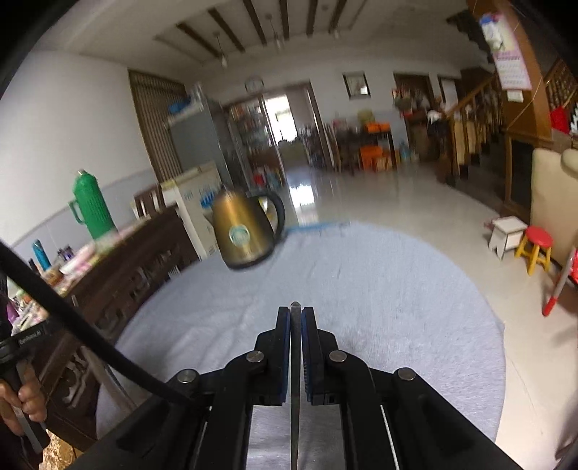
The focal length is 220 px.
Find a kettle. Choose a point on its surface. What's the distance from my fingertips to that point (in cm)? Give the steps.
Where the fingertips would meet: pixel (294, 315), depth ≈ 12.9 cm
Kettle: pixel (245, 237), depth ≈ 57.7 cm
Forward = object depth - fingertip depth = 57.7 - 12.9 = 44.8 cm
Right of the fingertips ≈ -12.5 cm
Down from the fingertips ≈ -8.1 cm
Total distance = sqrt(forward^2 + right^2 + down^2) = sqrt(44.8^2 + (-12.5)^2 + (-8.1)^2) = 47.2 cm
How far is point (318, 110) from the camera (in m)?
3.601
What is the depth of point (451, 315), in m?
0.301
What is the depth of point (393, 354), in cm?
28.7
